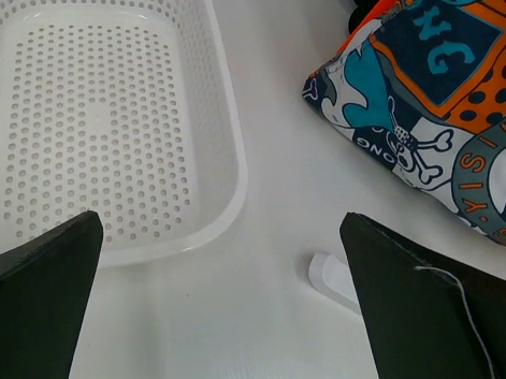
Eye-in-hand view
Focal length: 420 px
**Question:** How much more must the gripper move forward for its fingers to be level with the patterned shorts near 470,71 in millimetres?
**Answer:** approx. 188 millimeters

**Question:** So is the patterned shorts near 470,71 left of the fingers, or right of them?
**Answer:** right

